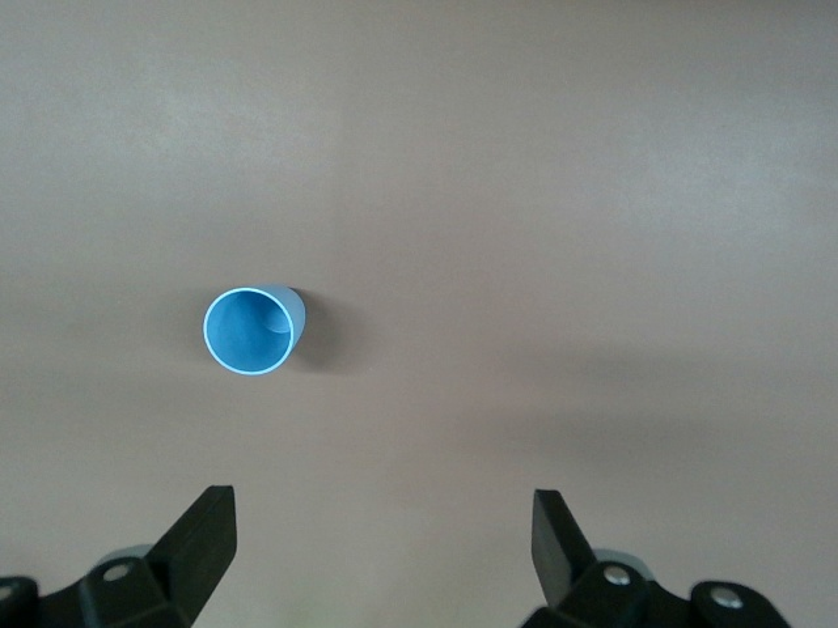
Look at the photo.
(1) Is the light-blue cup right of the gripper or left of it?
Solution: left
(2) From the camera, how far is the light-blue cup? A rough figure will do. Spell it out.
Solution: fifty-three centimetres
